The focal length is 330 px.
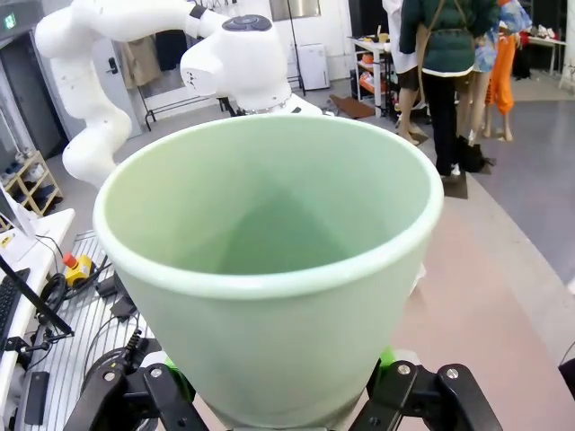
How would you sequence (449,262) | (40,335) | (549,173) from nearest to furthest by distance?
(449,262) → (40,335) → (549,173)

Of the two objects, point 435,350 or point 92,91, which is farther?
point 92,91

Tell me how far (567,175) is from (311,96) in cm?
285.4

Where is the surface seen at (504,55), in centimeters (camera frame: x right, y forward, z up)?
(166.0, 185.8, 132.6)

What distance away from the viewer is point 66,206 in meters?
2.758

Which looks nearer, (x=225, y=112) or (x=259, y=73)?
(x=259, y=73)

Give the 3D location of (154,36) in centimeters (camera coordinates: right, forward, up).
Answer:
(-154.4, 309.7, 221.3)

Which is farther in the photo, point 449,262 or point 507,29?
point 507,29

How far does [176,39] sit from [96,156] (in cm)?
321.6

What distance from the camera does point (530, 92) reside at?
10.184ft

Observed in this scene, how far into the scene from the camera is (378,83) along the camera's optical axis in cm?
271.3

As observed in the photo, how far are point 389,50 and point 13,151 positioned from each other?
3817 mm

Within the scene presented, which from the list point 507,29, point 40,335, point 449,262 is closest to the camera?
point 449,262

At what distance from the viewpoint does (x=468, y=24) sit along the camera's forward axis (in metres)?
1.377

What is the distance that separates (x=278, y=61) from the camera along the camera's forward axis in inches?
15.99

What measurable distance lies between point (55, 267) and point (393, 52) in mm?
2283

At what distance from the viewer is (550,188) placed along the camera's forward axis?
1810 millimetres

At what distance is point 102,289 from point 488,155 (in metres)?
2.626

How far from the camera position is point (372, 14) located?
3.277m

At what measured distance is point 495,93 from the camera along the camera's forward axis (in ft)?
7.072

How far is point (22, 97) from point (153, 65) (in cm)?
218.1

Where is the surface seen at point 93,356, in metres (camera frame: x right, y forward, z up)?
(-0.471, 0.654, -0.311)

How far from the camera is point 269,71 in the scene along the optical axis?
407 millimetres
